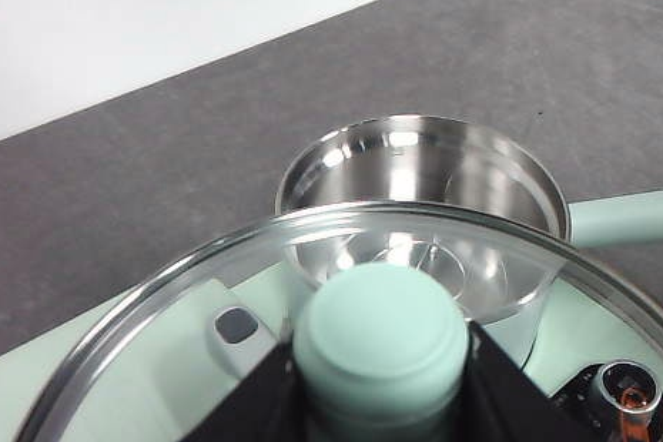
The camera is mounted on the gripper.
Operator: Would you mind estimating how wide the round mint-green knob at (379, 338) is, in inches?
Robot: 1.1 inches or so.
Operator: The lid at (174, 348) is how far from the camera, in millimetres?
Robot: Roughly 160 millimetres.
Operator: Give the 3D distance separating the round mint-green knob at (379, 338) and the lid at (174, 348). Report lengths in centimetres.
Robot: Just about 7.7 centimetres.
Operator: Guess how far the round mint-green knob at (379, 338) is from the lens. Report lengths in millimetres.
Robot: Roughly 104 millimetres.
